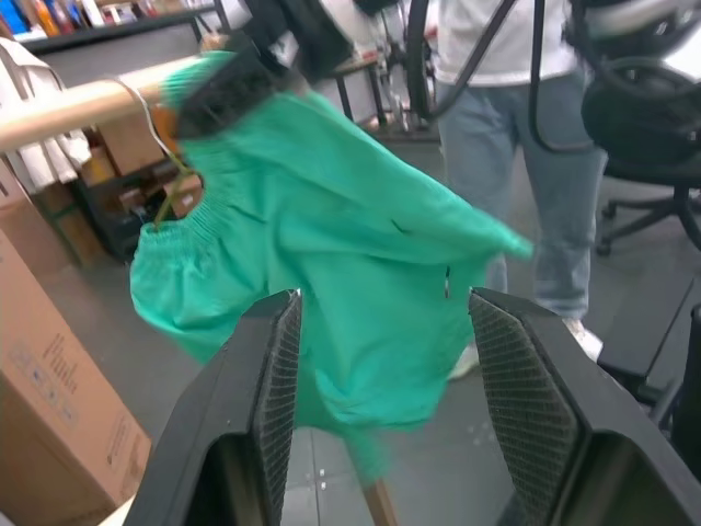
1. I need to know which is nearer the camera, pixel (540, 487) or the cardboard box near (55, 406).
Pixel (540, 487).
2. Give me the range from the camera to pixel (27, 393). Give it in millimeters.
~852 mm.
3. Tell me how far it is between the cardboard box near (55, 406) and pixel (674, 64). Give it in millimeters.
~1116 mm.
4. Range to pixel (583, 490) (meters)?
~0.063 m.
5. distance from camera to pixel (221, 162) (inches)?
~8.1 in.
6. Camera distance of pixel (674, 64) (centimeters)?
~24.3 cm.
